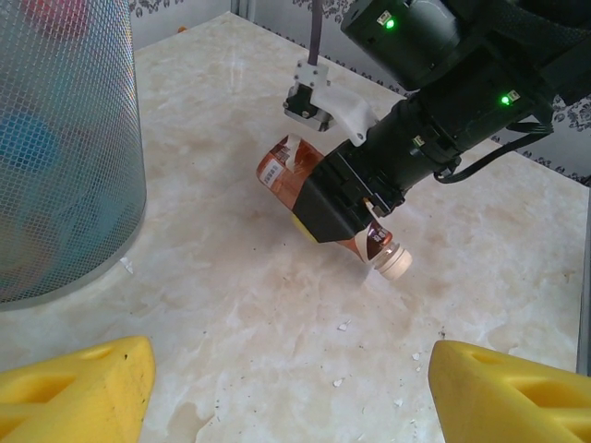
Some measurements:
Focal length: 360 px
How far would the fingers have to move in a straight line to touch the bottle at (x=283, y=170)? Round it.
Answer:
25 cm.
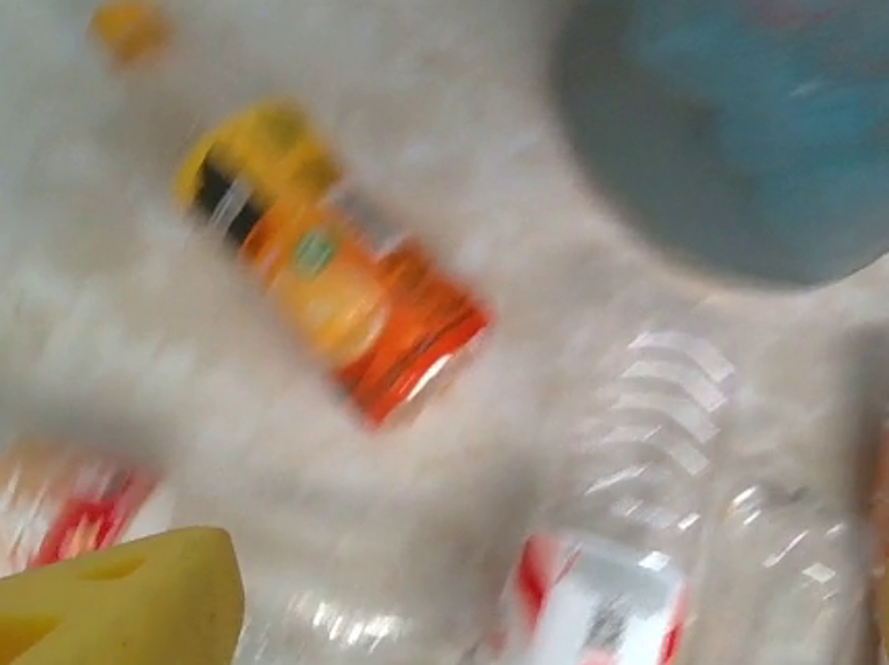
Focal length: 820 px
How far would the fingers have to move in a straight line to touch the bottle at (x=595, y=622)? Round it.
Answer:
19 cm.
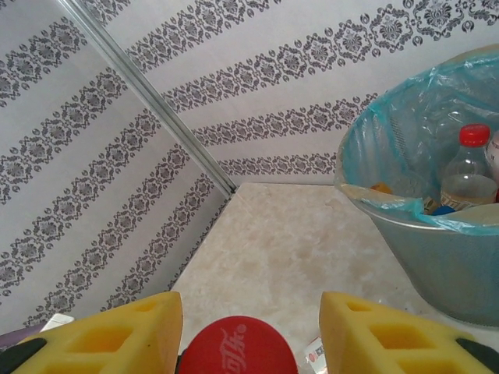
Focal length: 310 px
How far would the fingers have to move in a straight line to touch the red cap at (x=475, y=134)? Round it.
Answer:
39 cm.
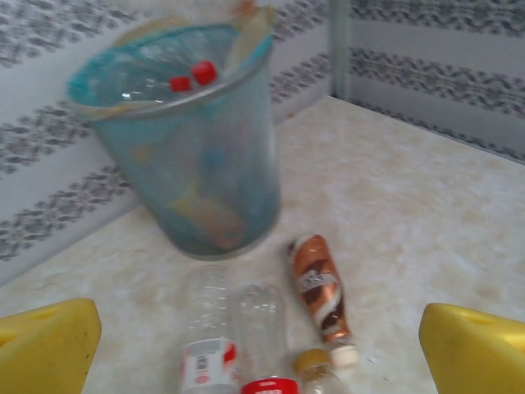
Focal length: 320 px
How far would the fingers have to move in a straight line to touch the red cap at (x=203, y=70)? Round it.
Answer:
39 cm.
